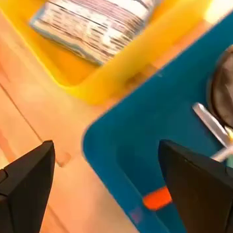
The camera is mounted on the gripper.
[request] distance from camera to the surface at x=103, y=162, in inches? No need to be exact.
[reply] 7 in
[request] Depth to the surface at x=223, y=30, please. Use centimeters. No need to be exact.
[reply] 18 cm
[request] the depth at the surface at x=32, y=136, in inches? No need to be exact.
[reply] 9 in
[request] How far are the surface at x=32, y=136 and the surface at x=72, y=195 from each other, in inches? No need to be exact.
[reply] 3 in
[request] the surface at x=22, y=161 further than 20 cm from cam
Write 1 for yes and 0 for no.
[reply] 0
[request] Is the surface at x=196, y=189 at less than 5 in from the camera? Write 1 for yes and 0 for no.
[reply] 1
